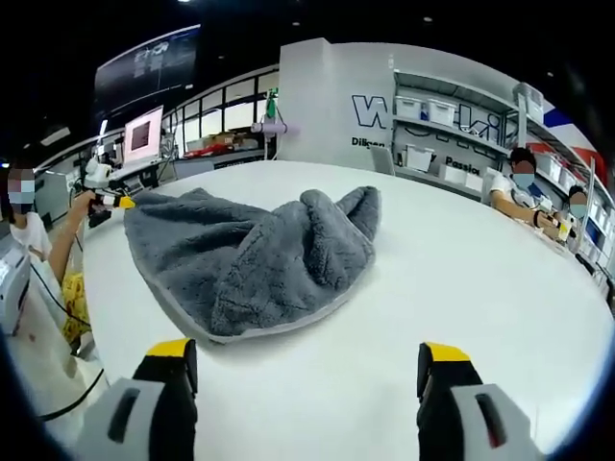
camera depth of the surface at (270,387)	11.7 centimeters
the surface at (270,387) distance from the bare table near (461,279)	27.7 centimeters
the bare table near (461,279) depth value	22.6 centimeters
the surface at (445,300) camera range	19.4 centimeters
